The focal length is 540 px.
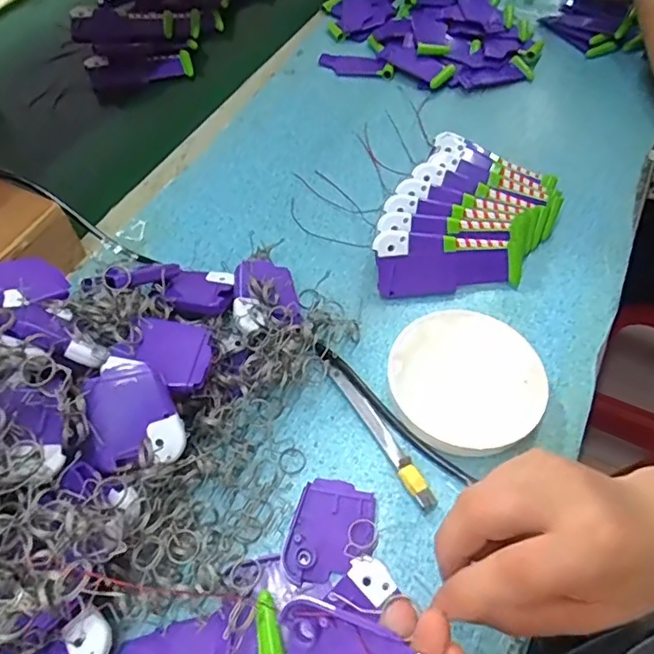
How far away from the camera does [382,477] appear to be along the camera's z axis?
36.0 centimetres

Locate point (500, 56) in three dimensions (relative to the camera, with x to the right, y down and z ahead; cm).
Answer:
(19.5, -30.4, 60.7)

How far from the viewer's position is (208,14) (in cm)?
70.0

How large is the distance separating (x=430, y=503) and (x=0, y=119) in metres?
1.036

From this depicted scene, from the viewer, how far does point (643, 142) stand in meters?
0.553

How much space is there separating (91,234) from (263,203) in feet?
0.507

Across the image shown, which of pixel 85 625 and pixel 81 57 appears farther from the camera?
pixel 81 57

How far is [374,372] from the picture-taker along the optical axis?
15.97 inches

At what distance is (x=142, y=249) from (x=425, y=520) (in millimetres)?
320

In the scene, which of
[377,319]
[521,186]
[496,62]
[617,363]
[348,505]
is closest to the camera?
[348,505]

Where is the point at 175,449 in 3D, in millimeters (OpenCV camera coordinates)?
(-91, 74, 326)

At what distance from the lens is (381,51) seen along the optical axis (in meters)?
0.635

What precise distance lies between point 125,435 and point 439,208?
298 millimetres

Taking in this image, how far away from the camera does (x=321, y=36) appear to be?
66.6cm

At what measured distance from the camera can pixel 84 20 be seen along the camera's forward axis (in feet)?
2.119

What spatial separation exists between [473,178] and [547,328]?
0.147m

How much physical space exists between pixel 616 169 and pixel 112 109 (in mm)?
557

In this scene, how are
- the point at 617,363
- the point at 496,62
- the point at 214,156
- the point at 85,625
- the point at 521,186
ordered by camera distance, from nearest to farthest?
1. the point at 85,625
2. the point at 521,186
3. the point at 214,156
4. the point at 496,62
5. the point at 617,363

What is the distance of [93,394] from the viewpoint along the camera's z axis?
32.4 cm

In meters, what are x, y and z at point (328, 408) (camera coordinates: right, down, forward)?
(0.001, 0.059, 0.392)

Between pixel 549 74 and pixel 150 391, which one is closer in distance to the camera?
pixel 150 391

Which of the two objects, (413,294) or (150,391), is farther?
(413,294)

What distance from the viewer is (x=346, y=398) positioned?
39.2 cm
